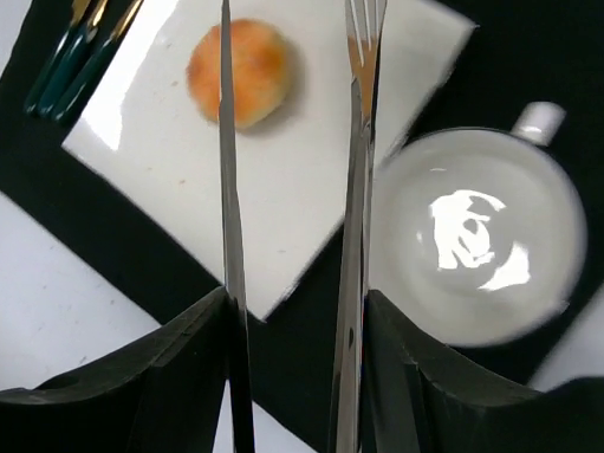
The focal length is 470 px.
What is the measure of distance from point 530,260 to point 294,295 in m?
0.14

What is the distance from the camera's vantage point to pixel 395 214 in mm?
255

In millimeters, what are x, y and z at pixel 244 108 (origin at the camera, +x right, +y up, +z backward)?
(-34, 70, -280)

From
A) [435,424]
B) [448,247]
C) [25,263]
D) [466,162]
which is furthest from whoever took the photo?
[25,263]

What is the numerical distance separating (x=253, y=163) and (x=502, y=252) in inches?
6.40

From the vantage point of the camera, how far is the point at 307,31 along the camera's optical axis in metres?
0.29

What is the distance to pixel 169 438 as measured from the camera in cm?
8.8

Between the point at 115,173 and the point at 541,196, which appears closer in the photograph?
the point at 541,196

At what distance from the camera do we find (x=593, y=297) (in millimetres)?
244

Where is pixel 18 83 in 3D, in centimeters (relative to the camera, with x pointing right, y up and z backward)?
(-23.8, 12.0, -39.7)

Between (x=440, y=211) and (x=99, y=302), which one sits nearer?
(x=440, y=211)

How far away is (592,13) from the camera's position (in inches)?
9.39

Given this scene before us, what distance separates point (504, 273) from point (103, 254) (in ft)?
0.93

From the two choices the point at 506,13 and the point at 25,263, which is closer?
the point at 506,13

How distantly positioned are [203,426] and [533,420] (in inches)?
3.63

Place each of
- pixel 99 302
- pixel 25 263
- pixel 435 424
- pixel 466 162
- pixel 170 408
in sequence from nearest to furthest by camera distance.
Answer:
pixel 435 424
pixel 170 408
pixel 466 162
pixel 99 302
pixel 25 263

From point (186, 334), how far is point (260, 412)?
0.24 meters

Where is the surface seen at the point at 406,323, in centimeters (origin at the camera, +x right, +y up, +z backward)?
(2.5, -2.3, -11.0)

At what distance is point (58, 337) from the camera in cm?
38.9

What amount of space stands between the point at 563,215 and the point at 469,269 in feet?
0.19

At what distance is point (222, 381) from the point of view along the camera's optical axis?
13.4cm

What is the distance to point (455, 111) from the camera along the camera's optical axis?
26.1 cm

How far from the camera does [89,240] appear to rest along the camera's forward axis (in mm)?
363
